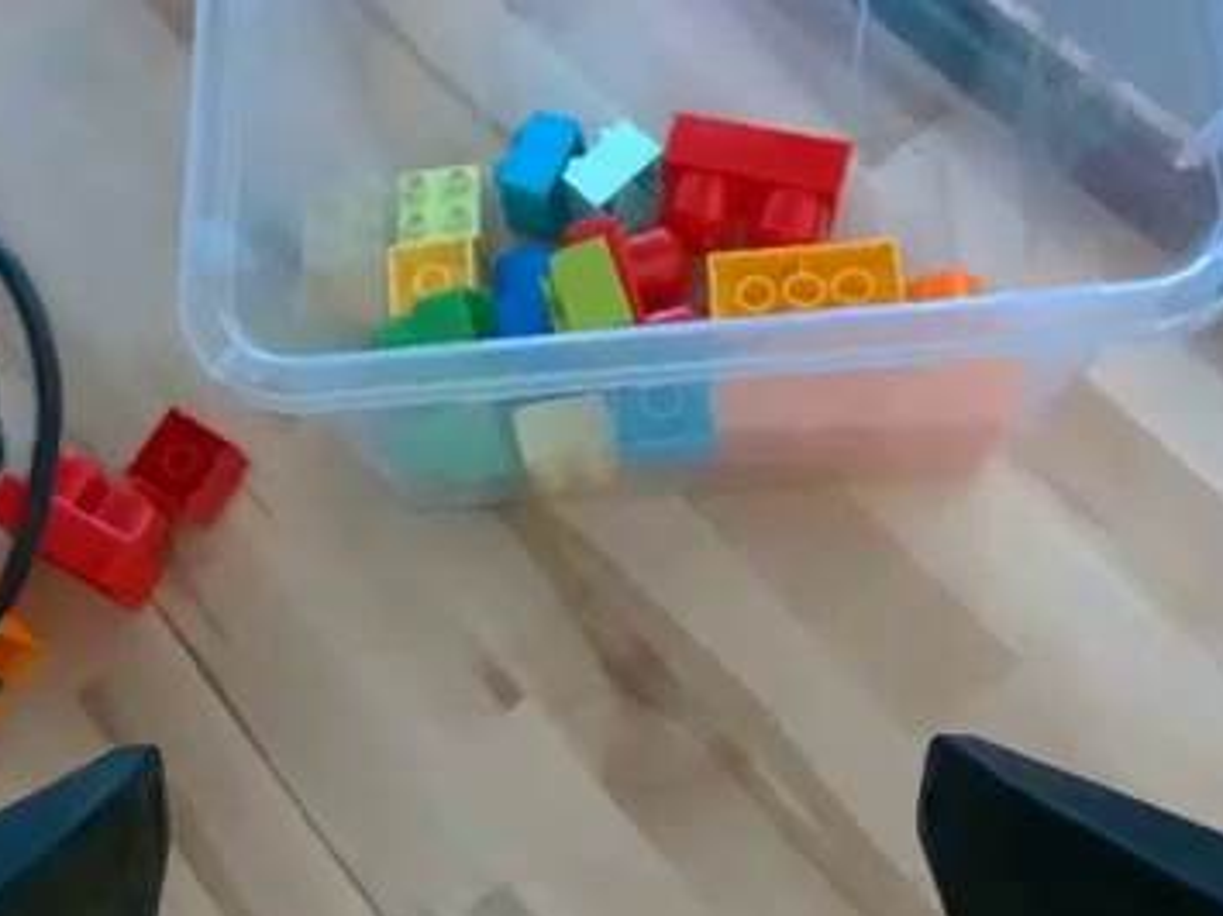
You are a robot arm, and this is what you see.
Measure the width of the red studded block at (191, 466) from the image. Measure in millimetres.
39 mm
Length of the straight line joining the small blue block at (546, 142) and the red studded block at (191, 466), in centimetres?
17.4 cm
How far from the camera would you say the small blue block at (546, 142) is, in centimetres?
40.3 cm
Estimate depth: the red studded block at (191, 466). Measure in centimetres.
41.5 cm
